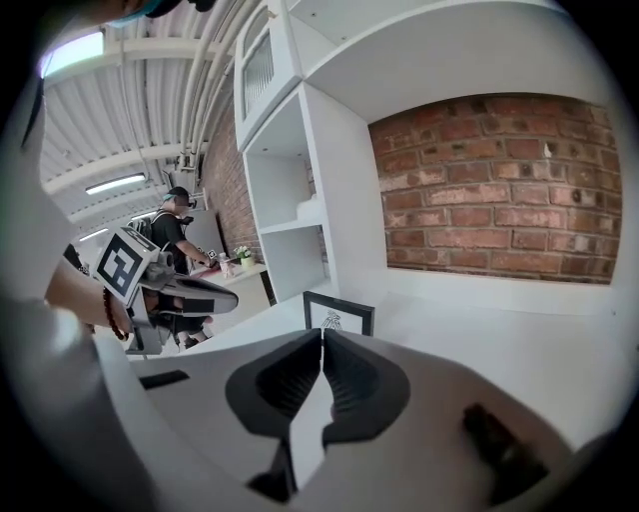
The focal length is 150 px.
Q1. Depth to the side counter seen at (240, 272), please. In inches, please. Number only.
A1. 42.2

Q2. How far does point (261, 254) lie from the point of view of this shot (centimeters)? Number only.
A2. 122.5

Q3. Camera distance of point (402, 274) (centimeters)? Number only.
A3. 40.2

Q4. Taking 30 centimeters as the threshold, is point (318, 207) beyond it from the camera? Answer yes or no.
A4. yes

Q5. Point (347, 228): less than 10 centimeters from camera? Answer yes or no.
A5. no

